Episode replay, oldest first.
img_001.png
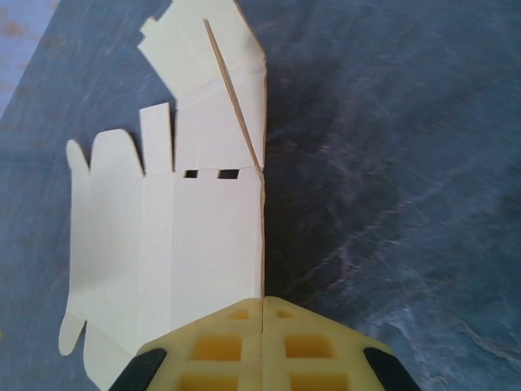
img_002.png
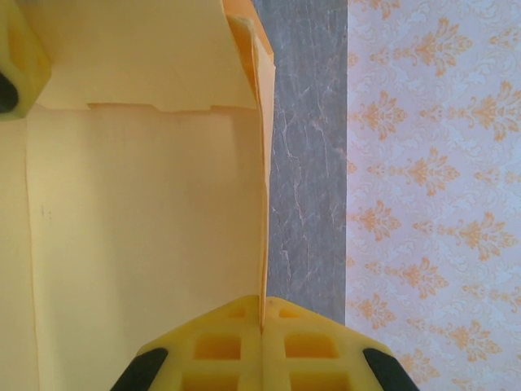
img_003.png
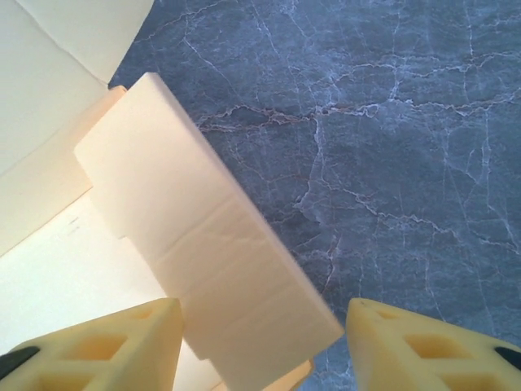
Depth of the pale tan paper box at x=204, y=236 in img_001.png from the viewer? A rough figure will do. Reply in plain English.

It's about 18 cm away.

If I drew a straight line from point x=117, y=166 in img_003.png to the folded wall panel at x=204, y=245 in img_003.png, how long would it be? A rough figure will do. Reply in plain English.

They're about 4 cm apart.

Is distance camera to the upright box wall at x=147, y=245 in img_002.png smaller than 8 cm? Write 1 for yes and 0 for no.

0

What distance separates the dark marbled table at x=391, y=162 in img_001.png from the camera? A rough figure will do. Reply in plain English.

Depth: 12 cm.

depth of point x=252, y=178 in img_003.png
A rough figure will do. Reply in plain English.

14 cm.

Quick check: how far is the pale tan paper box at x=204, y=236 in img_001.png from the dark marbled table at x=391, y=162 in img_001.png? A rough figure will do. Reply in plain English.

Approximately 11 cm.

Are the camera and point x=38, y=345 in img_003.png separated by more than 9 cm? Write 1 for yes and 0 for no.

0

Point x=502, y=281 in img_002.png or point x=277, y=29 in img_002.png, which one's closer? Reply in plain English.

Looks like point x=277, y=29 in img_002.png.

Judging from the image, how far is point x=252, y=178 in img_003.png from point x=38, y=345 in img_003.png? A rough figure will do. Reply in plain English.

9 cm or so.

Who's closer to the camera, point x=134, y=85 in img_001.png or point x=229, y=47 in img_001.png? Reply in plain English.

That would be point x=229, y=47 in img_001.png.

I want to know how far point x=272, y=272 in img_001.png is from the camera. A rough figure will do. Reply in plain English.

It's roughly 16 cm from the lens.

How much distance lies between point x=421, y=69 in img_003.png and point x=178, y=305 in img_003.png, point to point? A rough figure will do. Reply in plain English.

approx 13 cm

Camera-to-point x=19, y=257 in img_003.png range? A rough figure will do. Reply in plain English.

Depth: 14 cm.

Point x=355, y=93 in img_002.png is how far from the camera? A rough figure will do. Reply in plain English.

Somewhere near 42 cm.

